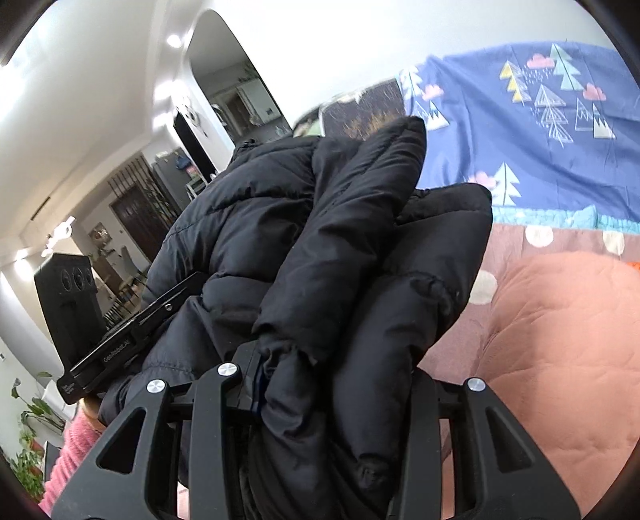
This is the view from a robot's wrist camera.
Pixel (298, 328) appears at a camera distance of 8.2 centimeters.
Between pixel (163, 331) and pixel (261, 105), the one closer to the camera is pixel (163, 331).
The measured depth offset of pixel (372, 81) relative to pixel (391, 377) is 74.3 centimeters.
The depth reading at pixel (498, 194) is 50.7 centimeters.
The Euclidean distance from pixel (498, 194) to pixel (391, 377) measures 67.1 centimeters.
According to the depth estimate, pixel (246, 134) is 317.6 centimeters from the camera.
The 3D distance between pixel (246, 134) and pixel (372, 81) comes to 289.4 centimeters.
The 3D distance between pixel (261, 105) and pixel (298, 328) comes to 393.3 centimeters.
